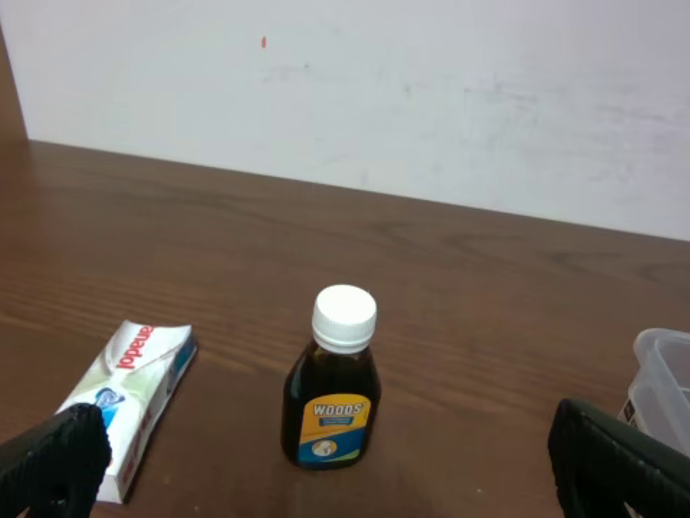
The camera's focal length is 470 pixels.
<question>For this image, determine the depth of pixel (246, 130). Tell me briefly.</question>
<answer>The scene depth at pixel (246, 130) is 59.4 centimeters.</answer>
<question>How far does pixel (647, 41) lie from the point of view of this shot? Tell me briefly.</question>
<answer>Pixel (647, 41) sits 48.9 centimeters from the camera.</answer>
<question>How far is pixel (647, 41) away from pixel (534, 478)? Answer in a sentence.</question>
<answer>In the real scene, pixel (647, 41) and pixel (534, 478) are separated by 45.3 centimeters, point to point.</answer>
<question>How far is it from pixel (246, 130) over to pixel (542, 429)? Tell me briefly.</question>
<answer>distance from pixel (246, 130) to pixel (542, 429) is roughly 47.1 centimeters</answer>
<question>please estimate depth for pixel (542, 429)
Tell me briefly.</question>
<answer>The range from the camera to pixel (542, 429) is 31.4 centimeters.</answer>
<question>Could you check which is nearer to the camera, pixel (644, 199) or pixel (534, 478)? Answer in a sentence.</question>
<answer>In this photo, of pixel (644, 199) and pixel (534, 478), the one closer to the camera is pixel (534, 478).</answer>
